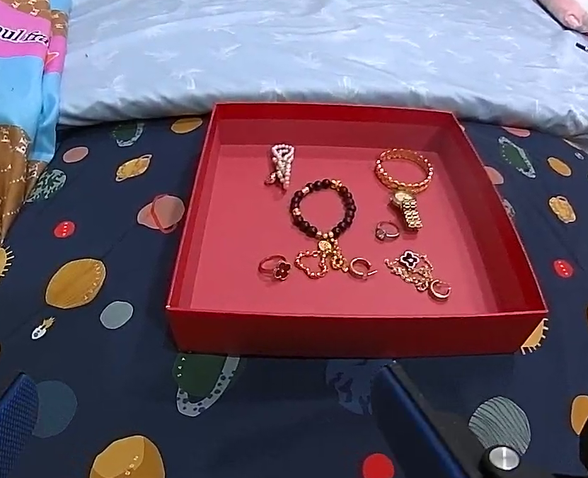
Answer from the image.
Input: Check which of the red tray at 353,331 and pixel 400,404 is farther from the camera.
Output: The red tray at 353,331.
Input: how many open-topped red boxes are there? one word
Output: One
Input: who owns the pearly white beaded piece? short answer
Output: can't tell from the photo
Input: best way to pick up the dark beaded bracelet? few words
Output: gently pinch the beads, don't tug
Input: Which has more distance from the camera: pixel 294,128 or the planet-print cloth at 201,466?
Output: Pixel 294,128.
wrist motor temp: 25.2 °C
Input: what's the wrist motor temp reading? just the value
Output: 25.2 °C
